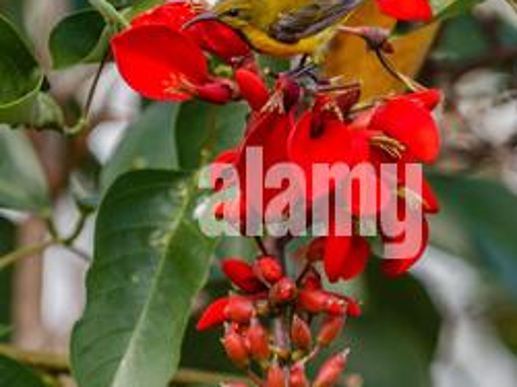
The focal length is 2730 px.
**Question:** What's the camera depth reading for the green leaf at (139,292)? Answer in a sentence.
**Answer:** I'd say 1.48 meters.

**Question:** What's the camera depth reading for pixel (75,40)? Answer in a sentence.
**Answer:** I'd say 1.47 meters.

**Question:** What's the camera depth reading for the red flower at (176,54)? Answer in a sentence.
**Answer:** I'd say 1.34 meters.

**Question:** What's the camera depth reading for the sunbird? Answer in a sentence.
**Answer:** I'd say 1.31 meters.

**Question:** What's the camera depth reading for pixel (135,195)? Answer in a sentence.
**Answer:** I'd say 1.54 meters.

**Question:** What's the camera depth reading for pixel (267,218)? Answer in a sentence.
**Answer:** I'd say 1.29 meters.

